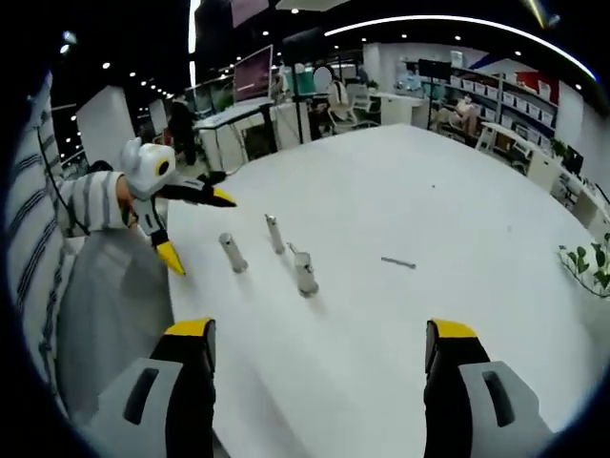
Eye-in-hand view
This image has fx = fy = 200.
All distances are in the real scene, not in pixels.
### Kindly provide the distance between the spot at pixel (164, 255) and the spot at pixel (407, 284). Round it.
12 inches.

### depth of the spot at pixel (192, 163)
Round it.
127 inches.

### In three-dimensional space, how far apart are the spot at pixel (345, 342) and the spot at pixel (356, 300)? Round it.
2 inches.

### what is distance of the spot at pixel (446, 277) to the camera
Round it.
10 inches.

